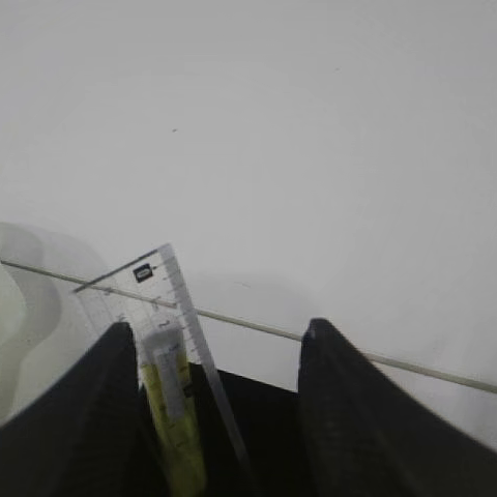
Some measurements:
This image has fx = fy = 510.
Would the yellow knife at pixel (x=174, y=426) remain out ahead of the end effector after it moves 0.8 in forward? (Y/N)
Y.

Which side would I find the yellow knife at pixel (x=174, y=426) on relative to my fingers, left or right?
Left.

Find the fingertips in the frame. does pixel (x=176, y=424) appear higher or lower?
Lower.

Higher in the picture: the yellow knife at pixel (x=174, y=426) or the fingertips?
The fingertips.

